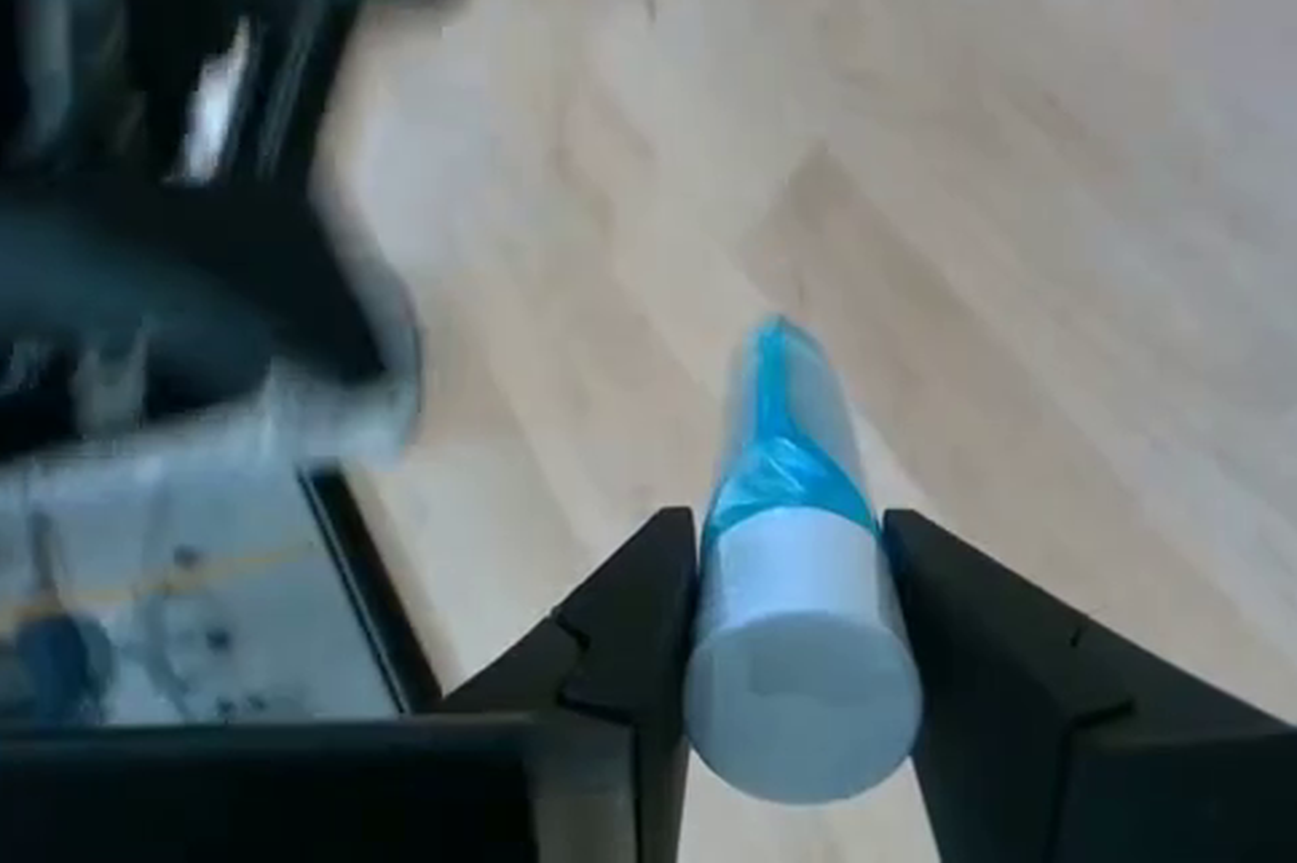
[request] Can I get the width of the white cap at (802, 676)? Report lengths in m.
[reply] 0.019 m.
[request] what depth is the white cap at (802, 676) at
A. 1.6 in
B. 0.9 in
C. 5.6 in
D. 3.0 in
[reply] D
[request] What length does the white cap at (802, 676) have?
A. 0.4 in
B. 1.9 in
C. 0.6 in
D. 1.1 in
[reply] D
